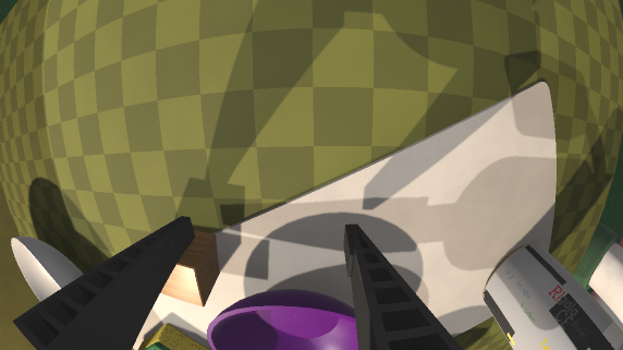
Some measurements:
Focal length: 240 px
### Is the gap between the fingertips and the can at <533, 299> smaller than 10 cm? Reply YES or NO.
NO

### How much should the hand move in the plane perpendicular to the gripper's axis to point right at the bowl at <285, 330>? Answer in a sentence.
The horizontal and vertical correction to target the bowl at <285, 330> is 0.2 cm to the right and 9.7 cm down.

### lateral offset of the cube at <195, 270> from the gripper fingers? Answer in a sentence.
To be in line with the cube at <195, 270>, the fingertips should slide 3.2 cm to the left.

